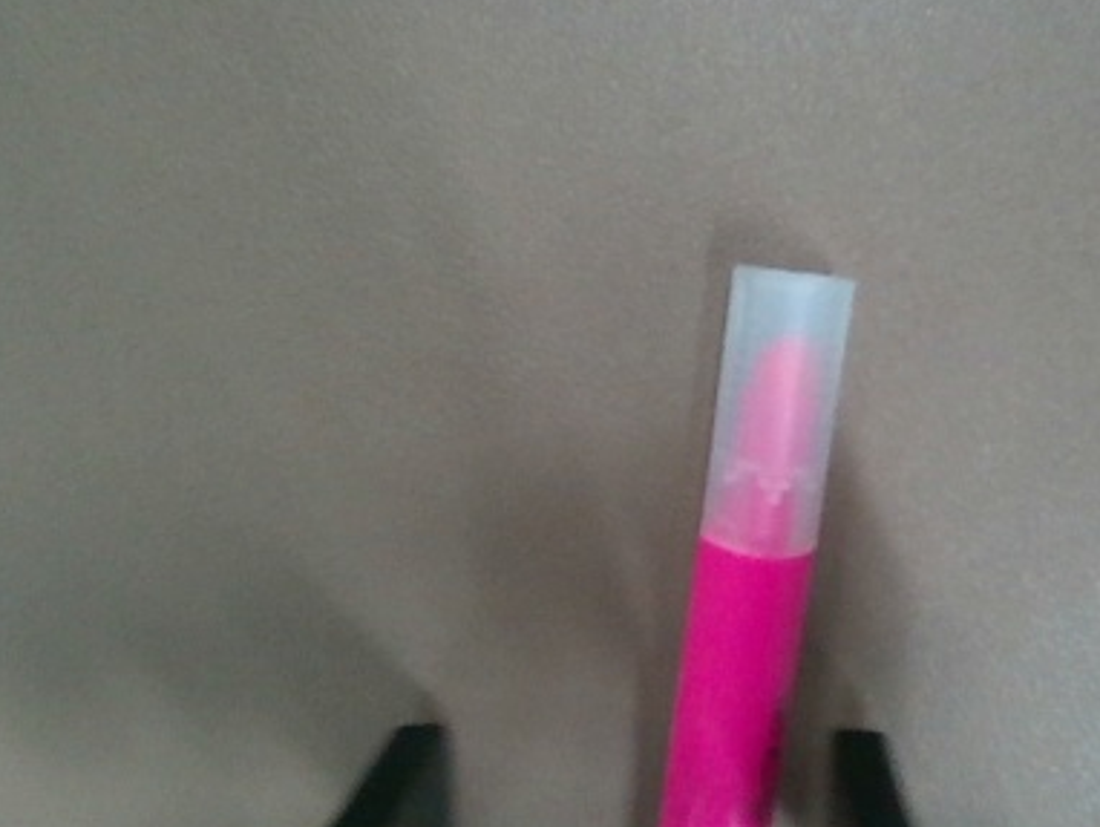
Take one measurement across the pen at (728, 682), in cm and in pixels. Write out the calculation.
Real size ≈ 1.5 cm
Opposite edges: (677, 675), (791, 691)
Size in the image = √((791 - 677)² + (691 - 675)²) = 115 px
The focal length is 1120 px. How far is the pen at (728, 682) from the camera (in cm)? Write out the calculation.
Depth = focal length · real size / size in the image = 1120 · 1.5 / 115 = 14.6 cm
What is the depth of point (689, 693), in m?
0.147
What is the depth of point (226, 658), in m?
0.150
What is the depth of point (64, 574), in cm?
14.8
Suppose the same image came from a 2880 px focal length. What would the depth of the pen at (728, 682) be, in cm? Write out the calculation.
Depth = focal length · real size / size in the image = 2880 · 1.5 / 115 = 37.6 cm
